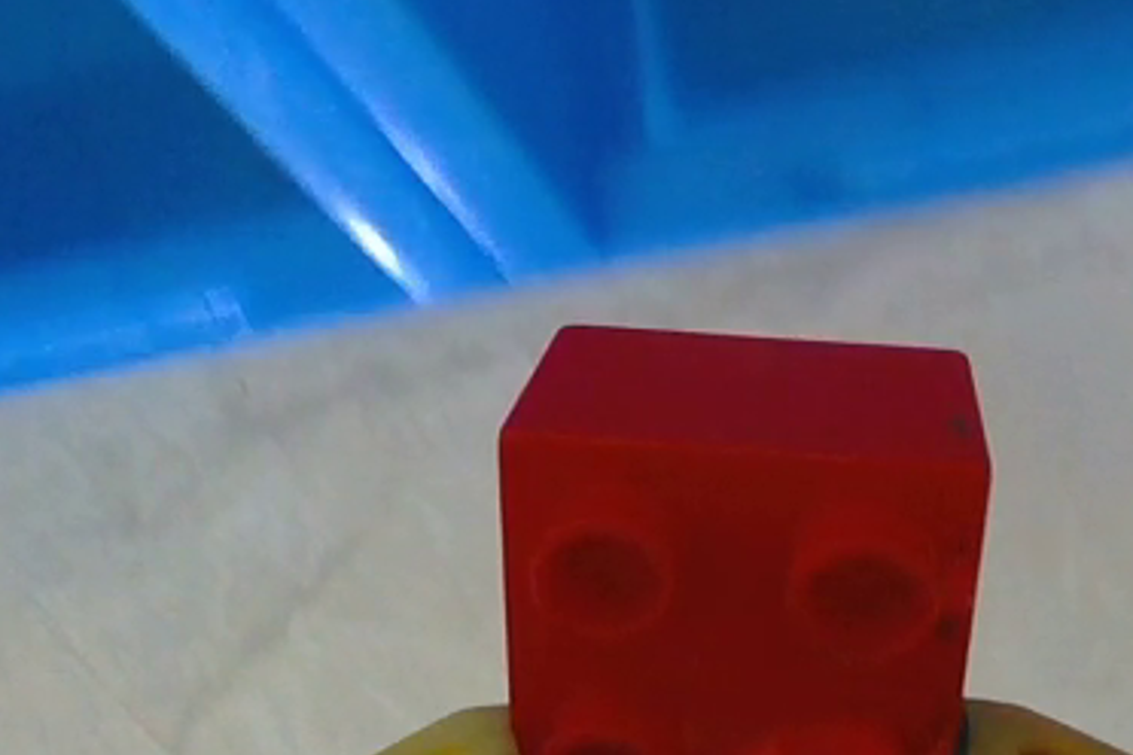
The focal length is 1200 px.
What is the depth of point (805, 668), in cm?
7.9
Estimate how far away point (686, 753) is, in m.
0.08
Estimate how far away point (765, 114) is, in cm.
19.8
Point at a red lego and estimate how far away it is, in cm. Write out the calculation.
Location: (744, 519)
Opposite edges: (513, 694), (960, 694)
Size in pixels = 960 - 513 = 447 px
Real size ≈ 3.0 cm
Distance = focal length · real size / size in pixels = 1200 · 3.0 / 447 = 8.1 cm
